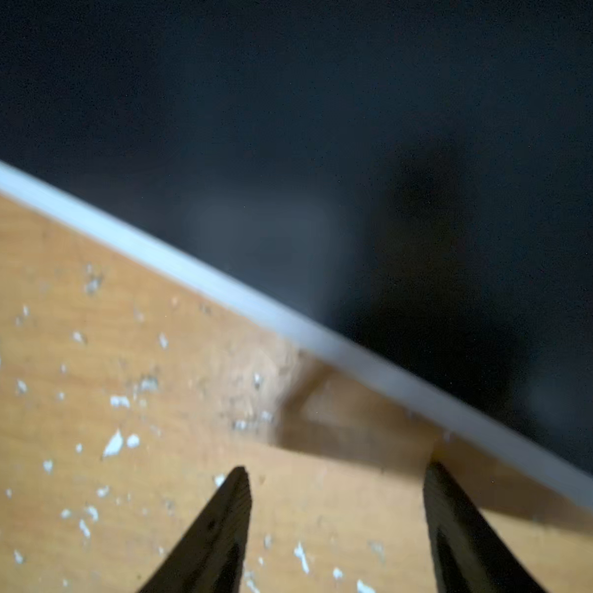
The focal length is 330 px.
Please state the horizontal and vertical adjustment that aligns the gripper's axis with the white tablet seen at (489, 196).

It's 0.035 m to the right and 0.073 m up in the gripper's frame.

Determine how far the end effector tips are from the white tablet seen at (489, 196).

Something like 0.082 m.

